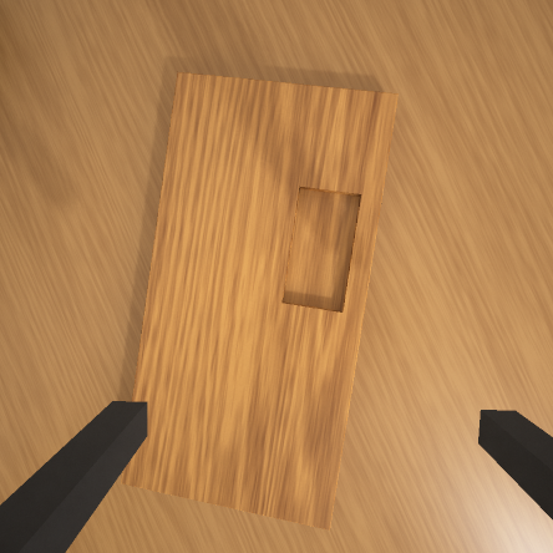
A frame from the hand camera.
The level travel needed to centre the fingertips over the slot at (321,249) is 54 mm.
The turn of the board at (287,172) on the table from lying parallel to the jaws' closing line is 83°.
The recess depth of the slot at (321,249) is 5 mm.
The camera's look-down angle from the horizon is 83°.
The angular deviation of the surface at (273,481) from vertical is 90°.
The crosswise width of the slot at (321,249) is 27 mm.
